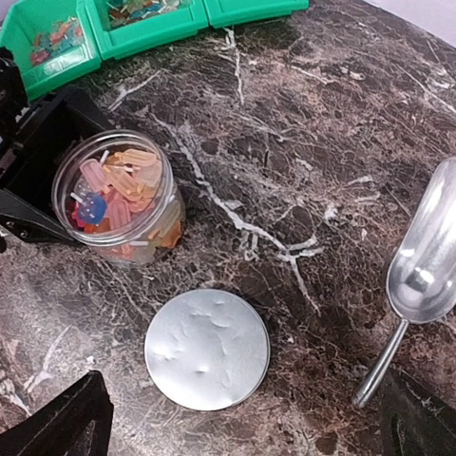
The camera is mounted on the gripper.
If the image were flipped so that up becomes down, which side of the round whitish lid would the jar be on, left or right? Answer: left
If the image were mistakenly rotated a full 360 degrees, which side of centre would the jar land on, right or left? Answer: left
